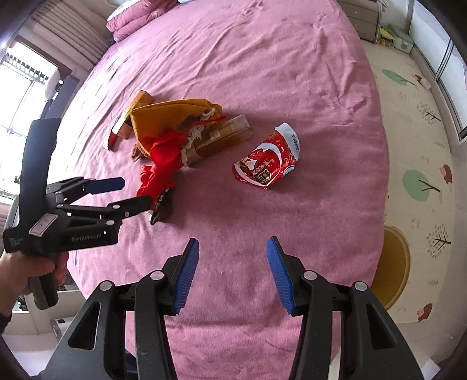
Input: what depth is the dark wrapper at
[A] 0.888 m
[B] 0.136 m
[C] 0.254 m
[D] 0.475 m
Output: [C]
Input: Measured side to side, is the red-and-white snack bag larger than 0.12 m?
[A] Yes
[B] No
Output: [B]
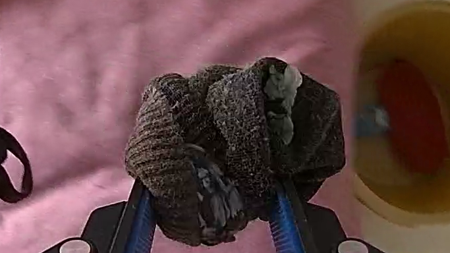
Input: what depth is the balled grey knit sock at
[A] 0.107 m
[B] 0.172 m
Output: [A]
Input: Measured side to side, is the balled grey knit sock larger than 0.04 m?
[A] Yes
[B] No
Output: [A]
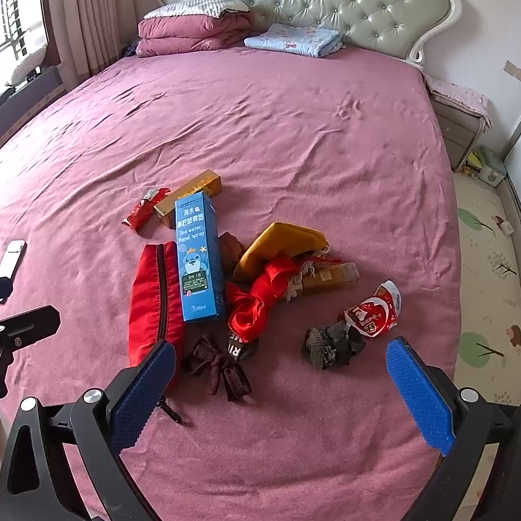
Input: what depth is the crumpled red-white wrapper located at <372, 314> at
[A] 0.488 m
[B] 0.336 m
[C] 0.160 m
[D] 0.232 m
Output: [B]
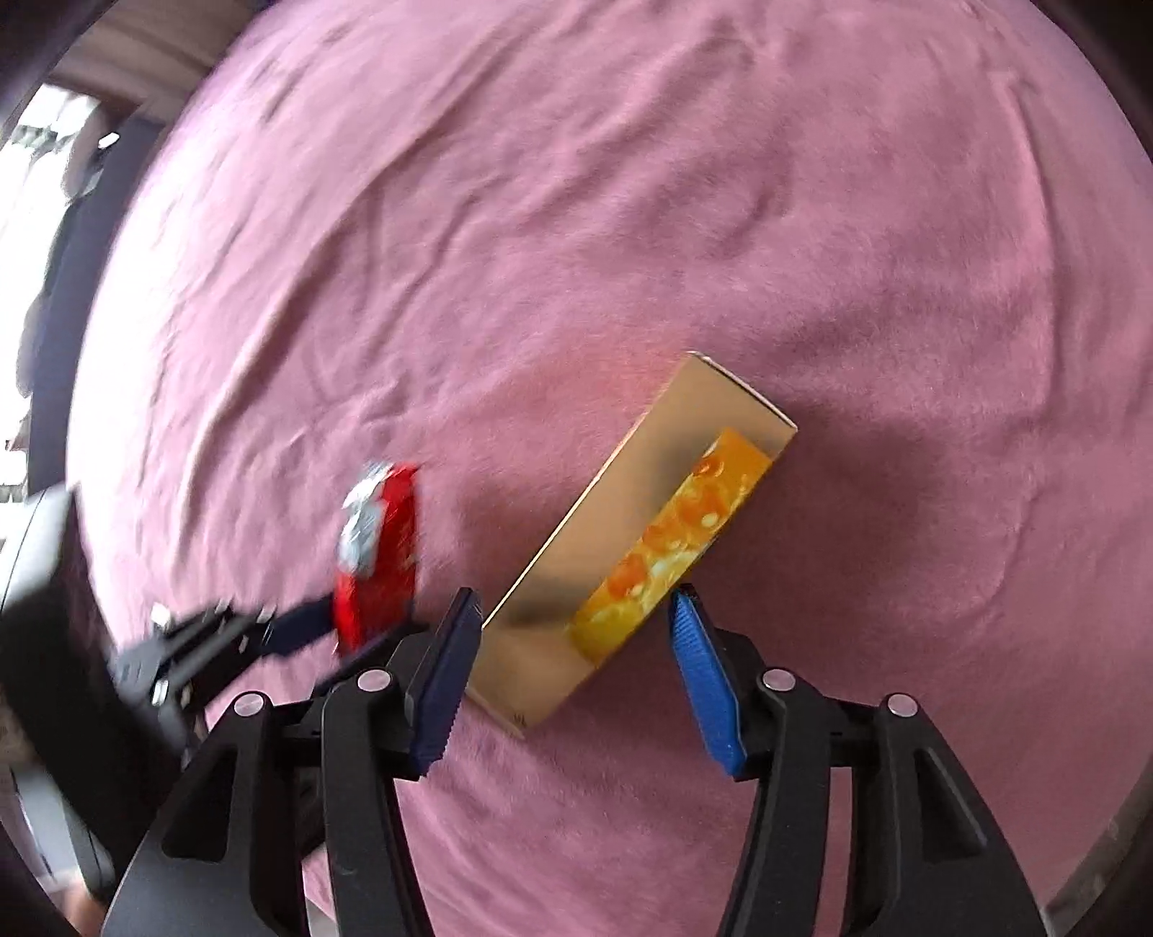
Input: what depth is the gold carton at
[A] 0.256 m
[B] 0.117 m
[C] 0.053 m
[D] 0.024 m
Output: [B]
